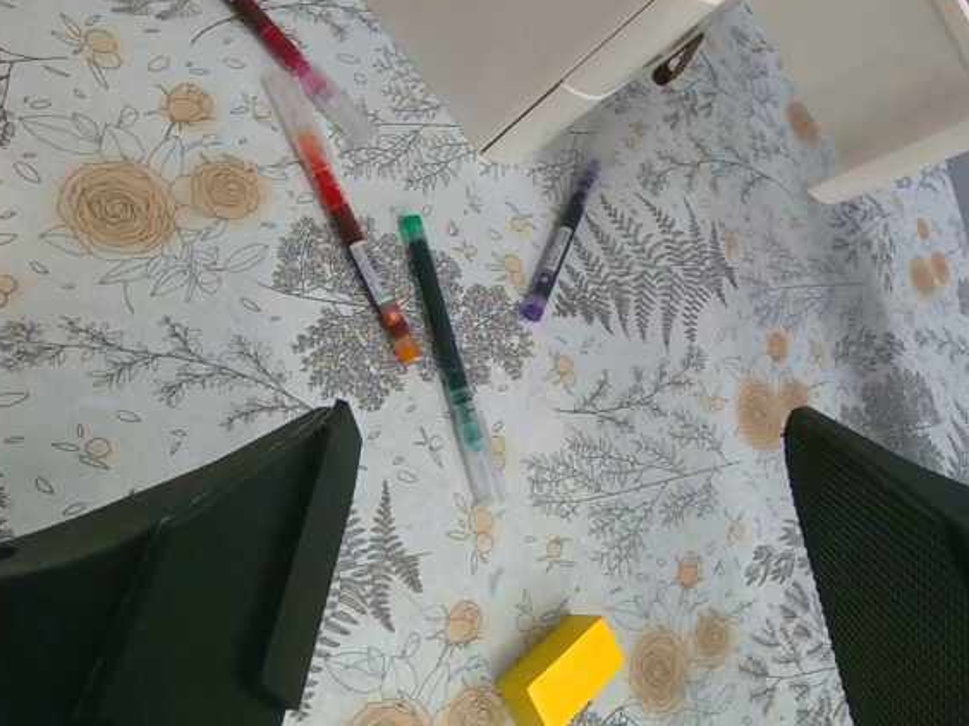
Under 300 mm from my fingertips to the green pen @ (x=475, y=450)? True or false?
true
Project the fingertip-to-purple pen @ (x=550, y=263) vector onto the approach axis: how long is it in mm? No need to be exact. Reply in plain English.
Counting only the direction the gripper points, the purple pen @ (x=550, y=263) is ahead of the jaw tips by 197 mm.
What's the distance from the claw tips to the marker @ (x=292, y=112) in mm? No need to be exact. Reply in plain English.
From the end effector fingertips to the marker @ (x=292, y=112) it is 254 mm.
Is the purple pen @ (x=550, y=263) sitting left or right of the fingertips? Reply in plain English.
To grasp the purple pen @ (x=550, y=263), the jaws have to slide left.
